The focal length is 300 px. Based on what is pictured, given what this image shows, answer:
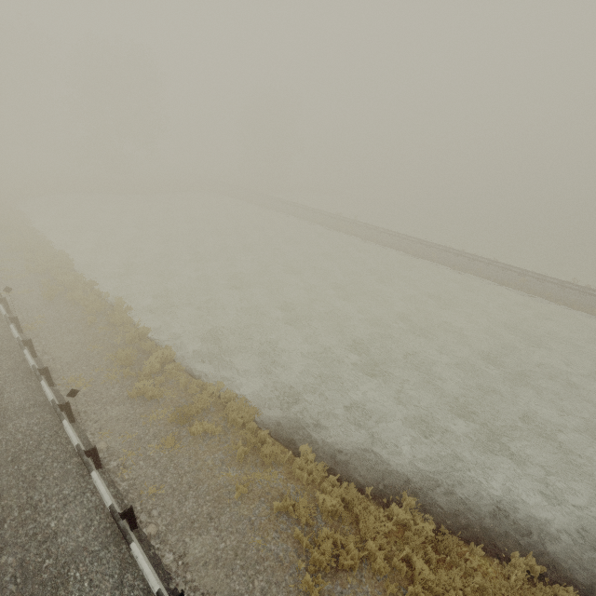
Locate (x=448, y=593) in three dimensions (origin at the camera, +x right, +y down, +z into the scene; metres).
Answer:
(3.24, 6.37, 6.42)

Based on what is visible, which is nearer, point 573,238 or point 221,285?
point 221,285

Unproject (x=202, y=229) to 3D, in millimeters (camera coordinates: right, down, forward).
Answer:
(-9815, -7038, 30641)

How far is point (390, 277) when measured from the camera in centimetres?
2567

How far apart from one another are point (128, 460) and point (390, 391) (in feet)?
32.0

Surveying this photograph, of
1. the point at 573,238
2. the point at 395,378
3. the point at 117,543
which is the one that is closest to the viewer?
the point at 117,543

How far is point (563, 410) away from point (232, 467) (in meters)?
14.2

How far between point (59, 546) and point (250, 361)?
7.93 m

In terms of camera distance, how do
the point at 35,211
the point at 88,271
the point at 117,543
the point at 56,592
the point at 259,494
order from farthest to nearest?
the point at 35,211, the point at 88,271, the point at 259,494, the point at 117,543, the point at 56,592

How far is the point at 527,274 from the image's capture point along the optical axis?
26.2 m

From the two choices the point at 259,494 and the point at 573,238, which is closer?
the point at 259,494

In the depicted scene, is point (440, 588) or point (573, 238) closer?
point (440, 588)

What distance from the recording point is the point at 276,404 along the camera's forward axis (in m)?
11.1

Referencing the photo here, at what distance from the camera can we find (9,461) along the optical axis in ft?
25.0

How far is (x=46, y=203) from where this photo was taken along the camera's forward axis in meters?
31.0

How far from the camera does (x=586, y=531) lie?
8.45 meters

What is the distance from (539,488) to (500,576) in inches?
152
